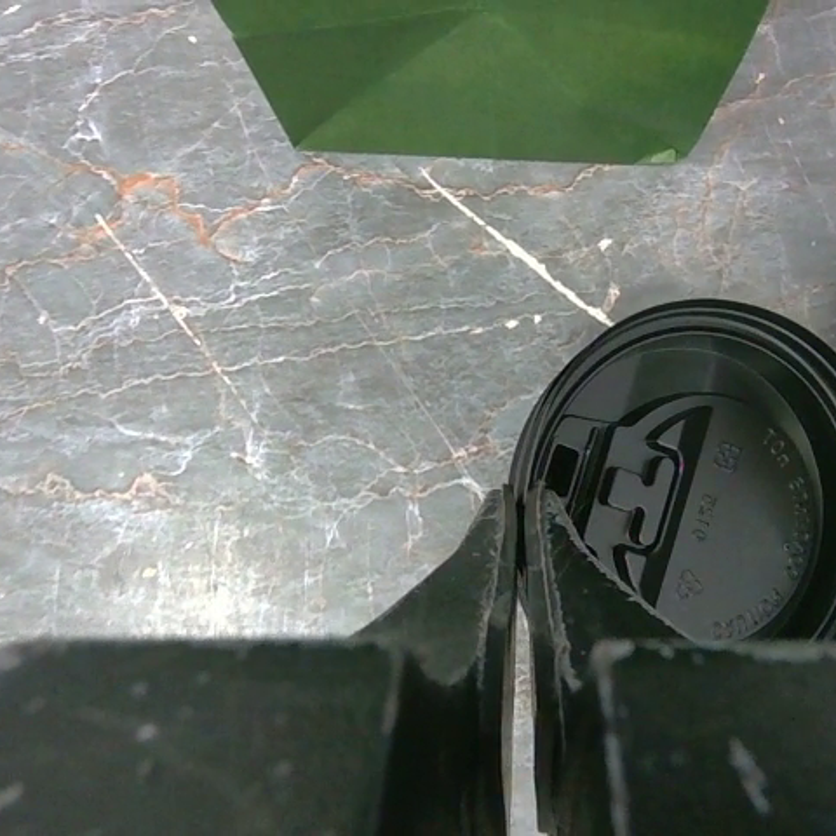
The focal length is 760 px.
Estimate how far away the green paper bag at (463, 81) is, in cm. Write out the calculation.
Physical size ≈ 10.9 cm
Edge pixels: (258, 81), (728, 81)
Size in pixels = 728 − 258 = 470 px
Depth = focal length × physical size ÷ size in pixels = 760 × 10.9 ÷ 470 = 17.6 cm
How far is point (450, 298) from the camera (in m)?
0.206
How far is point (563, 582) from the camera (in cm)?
9.6
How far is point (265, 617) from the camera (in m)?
0.193
